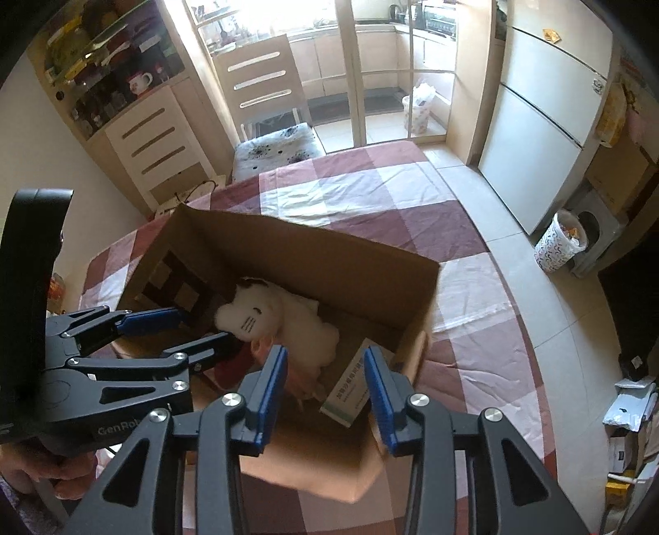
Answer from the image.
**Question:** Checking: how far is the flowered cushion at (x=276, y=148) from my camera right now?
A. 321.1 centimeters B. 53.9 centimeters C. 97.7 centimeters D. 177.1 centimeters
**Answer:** C. 97.7 centimeters

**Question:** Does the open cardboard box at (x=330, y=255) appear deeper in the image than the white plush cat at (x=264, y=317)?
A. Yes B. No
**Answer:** B. No

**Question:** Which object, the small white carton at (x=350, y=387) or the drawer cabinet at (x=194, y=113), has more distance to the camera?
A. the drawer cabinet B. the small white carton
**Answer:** A. the drawer cabinet

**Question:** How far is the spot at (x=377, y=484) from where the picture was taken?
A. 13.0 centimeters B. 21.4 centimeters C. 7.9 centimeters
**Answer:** B. 21.4 centimeters

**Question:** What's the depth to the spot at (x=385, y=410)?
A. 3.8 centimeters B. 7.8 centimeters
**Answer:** B. 7.8 centimeters

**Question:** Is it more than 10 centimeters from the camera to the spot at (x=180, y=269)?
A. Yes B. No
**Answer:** A. Yes

